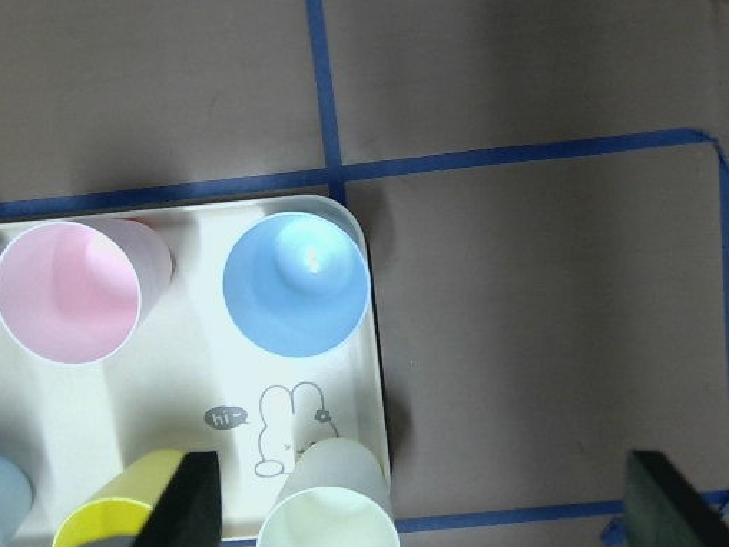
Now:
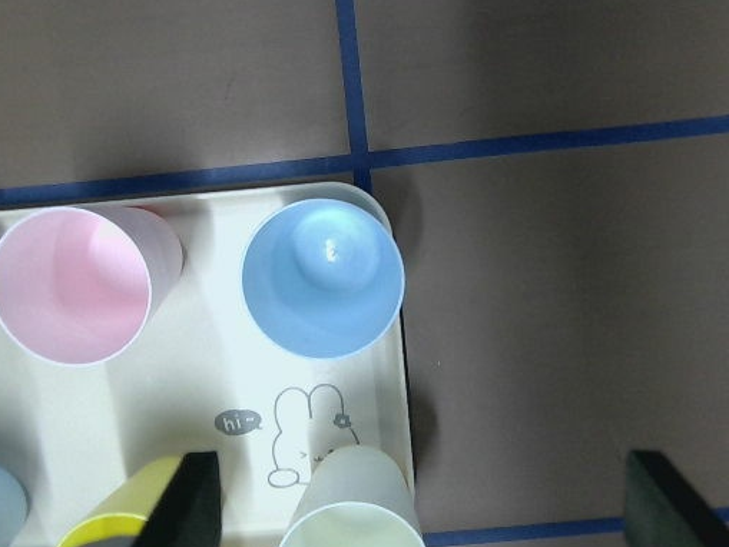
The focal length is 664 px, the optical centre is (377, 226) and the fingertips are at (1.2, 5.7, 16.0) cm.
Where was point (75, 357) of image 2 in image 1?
[73, 357]
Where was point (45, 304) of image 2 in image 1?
[45, 309]
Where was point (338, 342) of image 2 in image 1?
[314, 343]
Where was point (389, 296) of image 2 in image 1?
[359, 300]
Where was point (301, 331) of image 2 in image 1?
[279, 332]
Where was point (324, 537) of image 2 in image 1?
[306, 522]
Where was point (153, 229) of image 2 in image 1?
[143, 240]
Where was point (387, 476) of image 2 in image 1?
[364, 466]
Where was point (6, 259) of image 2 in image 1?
[9, 269]
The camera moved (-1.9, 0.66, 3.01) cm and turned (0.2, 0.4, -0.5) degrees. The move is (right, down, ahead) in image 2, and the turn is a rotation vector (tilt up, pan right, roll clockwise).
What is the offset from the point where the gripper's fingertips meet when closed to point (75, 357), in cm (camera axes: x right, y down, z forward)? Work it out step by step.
Match in image 1: (73, 357)
Lens distortion: small
Corrected for the turn = (73, 357) rotated by (-0.2, -0.4, 0.5) degrees = (66, 357)
Shift in x = 66 - 75 = -9 px, too small to triangulate
Estimated depth: about 31.8 cm
Right of the camera = (x - centre x) * depth / focal length = (75 - 377) * 31.8 / 664 = -14.5 cm
Down from the camera = (y - centre y) * depth / focal length = (357 - 226) * 31.8 / 664 = 6.3 cm
Offset = (right, down, depth) - fingertips = (-14.5, 6.3, 31.8) - (1.2, 5.7, 16.0) = (-15.7, 0.6, 15.8) cm
Between the fingers? no
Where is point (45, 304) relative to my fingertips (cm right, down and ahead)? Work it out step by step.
Match in image 1: (45, 309)
Lens distortion: small
Corrected for the turn = (45, 309) rotated by (-0.2, -0.4, 0.5) degrees = (38, 309)
Shift in x = 38 - 45 = -7 px, too small to triangulate
Estimated depth: about 34.0 cm
Right of the camera = (x - centre x) * depth / focal length = (45 - 377) * 34.0 / 664 = -17.0 cm
Down from the camera = (y - centre y) * depth / focal length = (304 - 226) * 34.0 / 664 = 4.0 cm
Offset = (right, down, depth) - fingertips = (-17.0, 4.0, 34.0) - (1.2, 5.7, 16.0) = (-18.2, -1.7, 18.0) cm
Between the fingers? no
